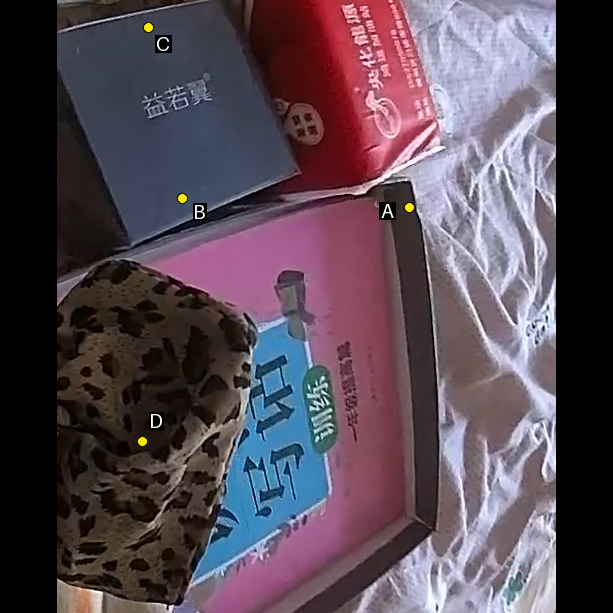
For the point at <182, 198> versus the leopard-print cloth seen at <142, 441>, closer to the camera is the leopard-print cloth seen at <142, 441>.
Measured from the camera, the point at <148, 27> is 17.0 cm away.
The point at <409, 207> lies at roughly 29.4 cm from the camera.
